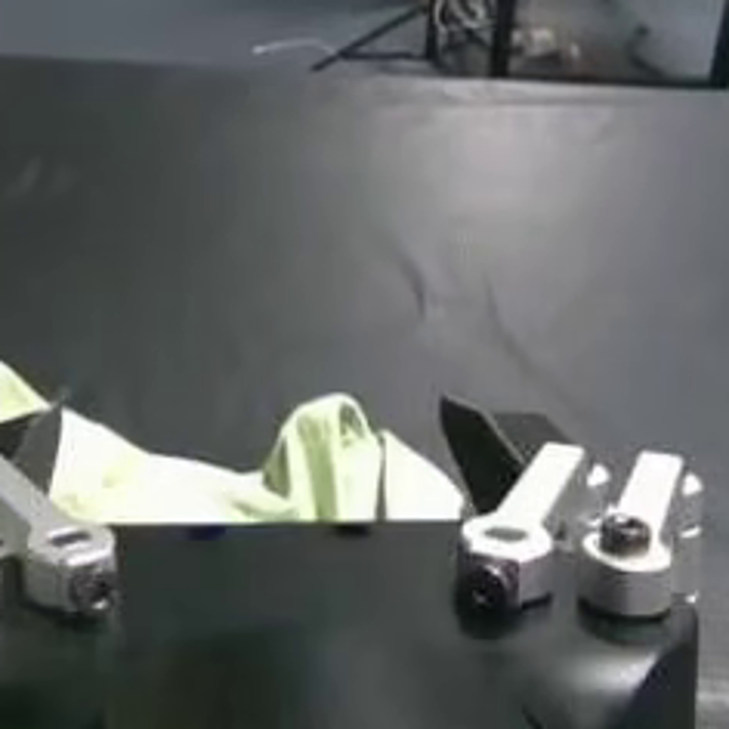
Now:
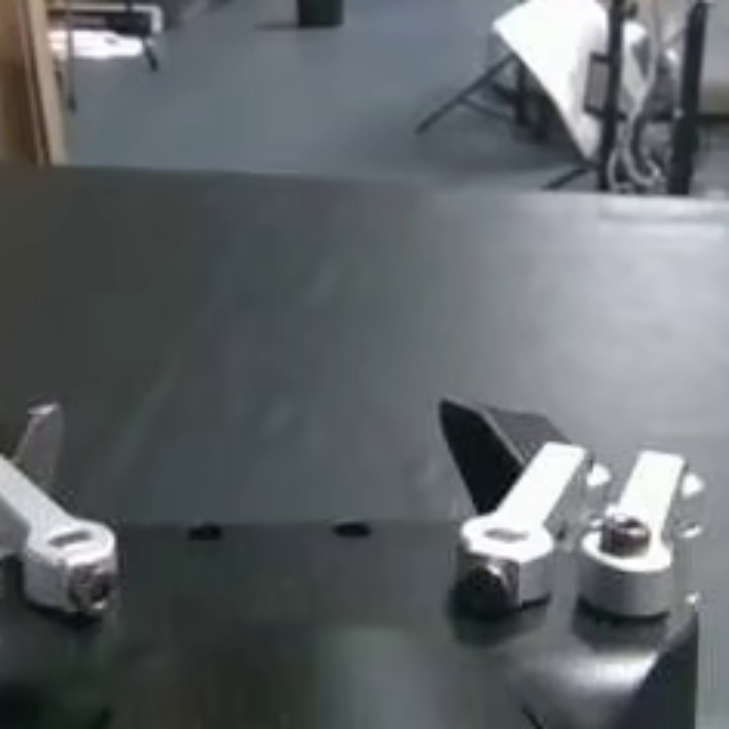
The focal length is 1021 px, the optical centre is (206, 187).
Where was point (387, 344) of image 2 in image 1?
[61, 248]
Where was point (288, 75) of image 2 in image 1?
out of view
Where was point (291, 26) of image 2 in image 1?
out of view
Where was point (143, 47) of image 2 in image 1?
out of view
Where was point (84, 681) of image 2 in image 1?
on the gripper
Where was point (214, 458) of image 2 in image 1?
out of view
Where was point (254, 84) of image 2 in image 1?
out of view
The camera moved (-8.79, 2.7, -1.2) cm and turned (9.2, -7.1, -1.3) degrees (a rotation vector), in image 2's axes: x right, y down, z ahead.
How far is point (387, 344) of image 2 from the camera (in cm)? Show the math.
In image 1: (61, 248)
Lens distortion: small
Without the rotation = (61, 248) rotated by (-9.2, 7.1, 1.3) degrees = (184, 412)
Disparity in x = 184 − 387 = -203 px
Pixels from centre = 184 − 206 = -22 px
Depth = (focal length × move right − pixels from centre × move ahead) ÷ disparity = (1021 × (-8.79) − (-22) × (-1.2)) ÷ (-203) = (-8974.59 − 26.4) ÷ (-203) = -9000.99 ÷ (-203) = 44.3 cm
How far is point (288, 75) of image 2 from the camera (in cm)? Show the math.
In image 1: out of view, so can't triangulate
Depth ≈ 431.8 cm
